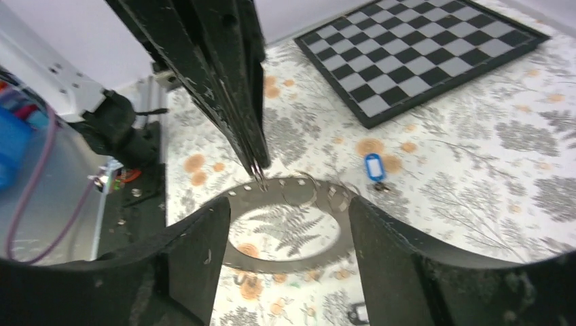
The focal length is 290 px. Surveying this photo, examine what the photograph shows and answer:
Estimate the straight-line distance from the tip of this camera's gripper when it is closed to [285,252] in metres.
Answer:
0.248

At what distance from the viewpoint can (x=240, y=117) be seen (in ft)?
0.536

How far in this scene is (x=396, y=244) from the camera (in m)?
0.085

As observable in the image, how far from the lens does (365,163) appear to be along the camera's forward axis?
424 millimetres

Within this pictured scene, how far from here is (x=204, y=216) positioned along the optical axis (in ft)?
0.364

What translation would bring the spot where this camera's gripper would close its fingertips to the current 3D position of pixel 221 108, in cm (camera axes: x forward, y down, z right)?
(1.0, -5.0, -3.7)

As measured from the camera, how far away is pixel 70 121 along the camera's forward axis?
43.4cm

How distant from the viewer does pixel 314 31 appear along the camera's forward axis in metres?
0.632

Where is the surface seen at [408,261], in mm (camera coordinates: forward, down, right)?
(76, 25, 31)

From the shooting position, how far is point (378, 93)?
0.472m

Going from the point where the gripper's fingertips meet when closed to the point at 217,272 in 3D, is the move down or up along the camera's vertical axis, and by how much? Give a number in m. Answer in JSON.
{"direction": "down", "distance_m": 0.027}

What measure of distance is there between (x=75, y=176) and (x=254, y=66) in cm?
58.2

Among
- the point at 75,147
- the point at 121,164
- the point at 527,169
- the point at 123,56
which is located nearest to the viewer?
the point at 527,169

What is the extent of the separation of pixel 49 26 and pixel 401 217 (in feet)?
2.627

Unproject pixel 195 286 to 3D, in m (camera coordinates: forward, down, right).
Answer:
(0.098, 0.040, -0.032)

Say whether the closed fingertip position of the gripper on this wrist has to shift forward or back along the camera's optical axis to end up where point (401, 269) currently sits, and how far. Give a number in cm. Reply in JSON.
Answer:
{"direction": "back", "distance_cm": 6.9}

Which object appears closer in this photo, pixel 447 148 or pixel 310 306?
pixel 310 306

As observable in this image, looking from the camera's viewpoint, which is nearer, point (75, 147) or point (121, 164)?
point (121, 164)

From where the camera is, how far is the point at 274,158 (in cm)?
48.0

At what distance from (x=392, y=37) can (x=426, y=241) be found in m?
0.551

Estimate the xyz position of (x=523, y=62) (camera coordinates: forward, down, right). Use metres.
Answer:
(0.454, -0.163, 0.364)

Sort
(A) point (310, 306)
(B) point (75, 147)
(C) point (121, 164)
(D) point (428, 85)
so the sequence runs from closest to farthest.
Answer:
(A) point (310, 306)
(D) point (428, 85)
(C) point (121, 164)
(B) point (75, 147)

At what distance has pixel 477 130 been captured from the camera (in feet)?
1.335

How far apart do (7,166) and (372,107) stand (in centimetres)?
78.6

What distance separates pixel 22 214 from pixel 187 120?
0.371 metres

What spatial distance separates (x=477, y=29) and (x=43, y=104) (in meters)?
0.962

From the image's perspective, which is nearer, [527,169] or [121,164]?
[527,169]
